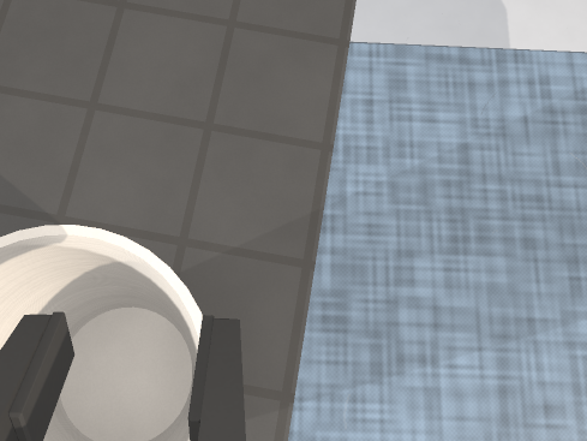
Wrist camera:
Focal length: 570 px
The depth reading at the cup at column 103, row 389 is 24.3 centimetres.
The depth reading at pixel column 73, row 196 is 26.4 centimetres.
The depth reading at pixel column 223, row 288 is 26.0 centimetres.
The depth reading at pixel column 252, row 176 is 27.2 centimetres.
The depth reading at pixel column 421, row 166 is 28.0 centimetres.
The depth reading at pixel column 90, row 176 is 26.7 centimetres.
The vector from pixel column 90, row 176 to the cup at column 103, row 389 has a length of 9.8 centimetres.
